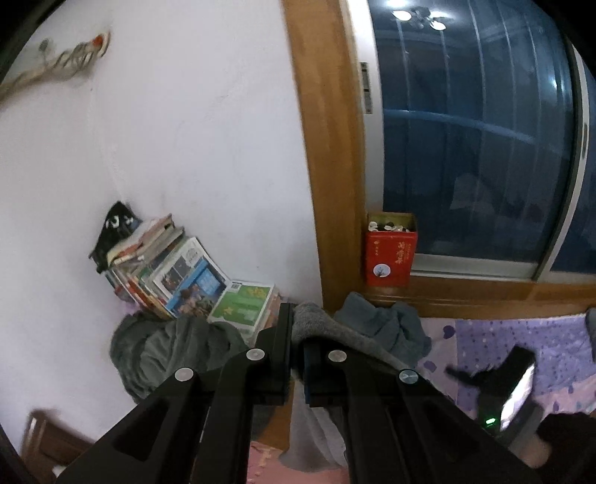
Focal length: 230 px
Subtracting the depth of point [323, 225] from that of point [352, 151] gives -11 centimetres.
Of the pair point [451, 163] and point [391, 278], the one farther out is point [391, 278].
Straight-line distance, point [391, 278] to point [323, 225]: 25 centimetres.
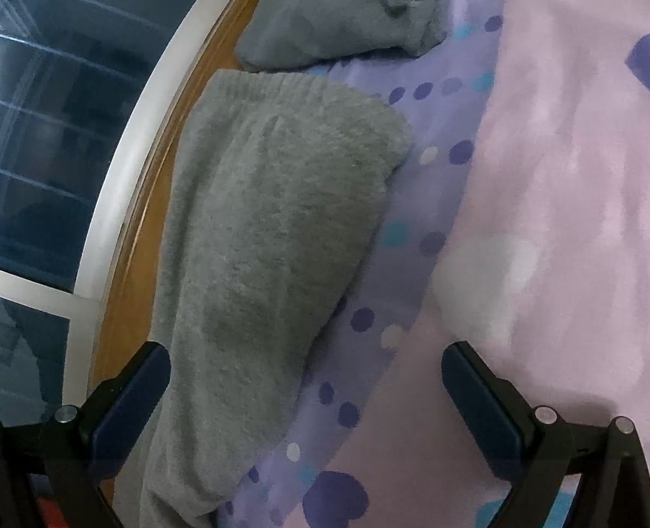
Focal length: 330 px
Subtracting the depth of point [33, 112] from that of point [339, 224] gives -12 centimetres.
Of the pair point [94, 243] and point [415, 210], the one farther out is point [94, 243].
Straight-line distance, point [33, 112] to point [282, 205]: 42 centimetres.
